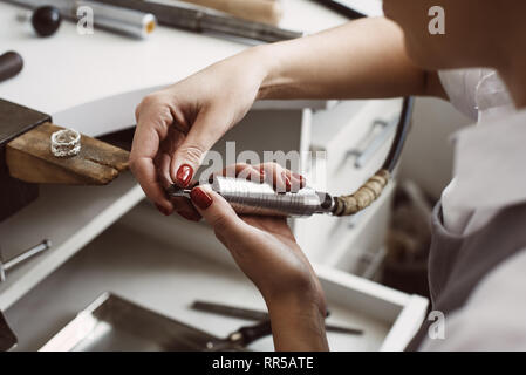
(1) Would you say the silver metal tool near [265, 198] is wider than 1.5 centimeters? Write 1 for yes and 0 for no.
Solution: 1
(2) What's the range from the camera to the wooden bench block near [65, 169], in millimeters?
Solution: The wooden bench block near [65, 169] sits about 821 millimeters away.
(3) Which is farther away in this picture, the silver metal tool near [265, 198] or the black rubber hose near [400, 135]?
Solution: The black rubber hose.
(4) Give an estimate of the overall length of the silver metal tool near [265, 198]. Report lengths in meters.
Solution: It's 0.143 meters long.
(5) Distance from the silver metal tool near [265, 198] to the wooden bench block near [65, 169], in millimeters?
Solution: They're about 174 millimeters apart.
